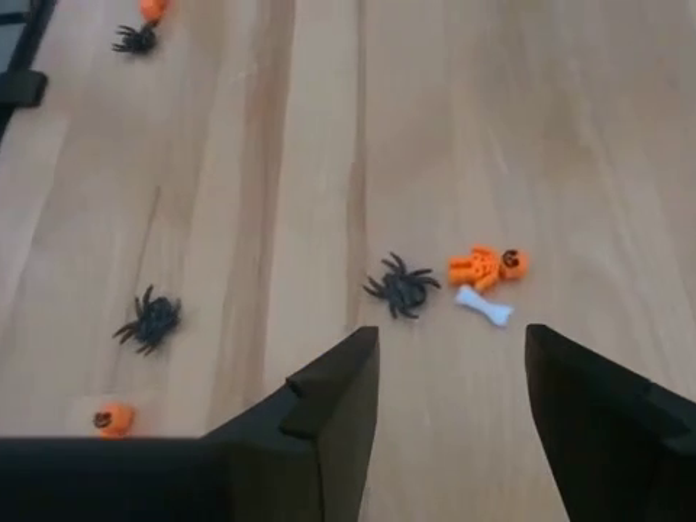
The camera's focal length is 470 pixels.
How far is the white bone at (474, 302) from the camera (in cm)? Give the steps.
Real span ≈ 2.6 cm
Opposite edges: (456, 293), (508, 318)
Span in pixels = √((508 − 456)² + (318 − 293)²) = 58 px
Distance from the camera = focal length × real span / span in pixels = 470 × 2.6 / 58 = 21.1 cm
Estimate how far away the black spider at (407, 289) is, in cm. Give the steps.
Real span ≈ 2.4 cm
Opposite edges: (385, 273), (424, 302)
Span in pixels = √((424 − 385)² + (302 − 273)²) = 49 px
Distance from the camera = focal length × real span / span in pixels = 470 × 2.4 / 49 = 23.0 cm
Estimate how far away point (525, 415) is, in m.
0.205
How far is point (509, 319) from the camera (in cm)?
22.0
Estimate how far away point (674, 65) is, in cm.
25.4
